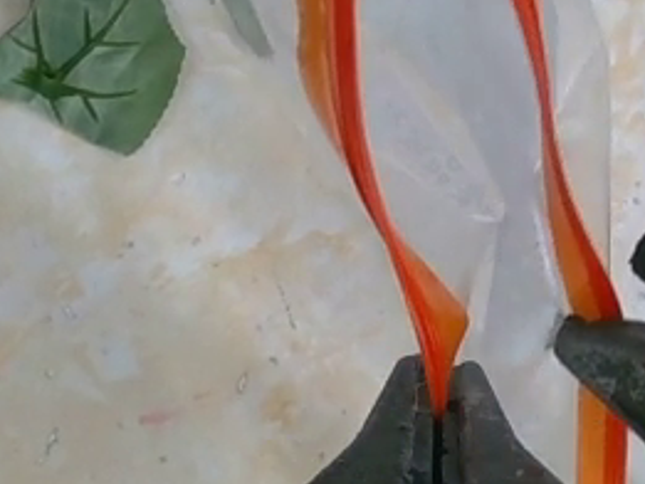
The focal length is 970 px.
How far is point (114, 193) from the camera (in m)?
0.31
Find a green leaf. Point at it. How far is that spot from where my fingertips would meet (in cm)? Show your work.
Where the fingertips would meet: at (443, 387), depth: about 14.9 cm
Green leaf: at (92, 58), depth: about 31.0 cm
Ahead = object depth - fingertip depth = 31.0 - 14.9 = 16.1 cm
Right of the fingertips: about -11.2 cm
Down from the fingertips: about -8.5 cm
Distance = sqrt(ahead^2 + right^2 + down^2) = sqrt(16.1^2 + (-11.2)^2 + (-8.5)^2) = 21.4 cm
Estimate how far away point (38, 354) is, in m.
0.29
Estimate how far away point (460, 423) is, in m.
0.12
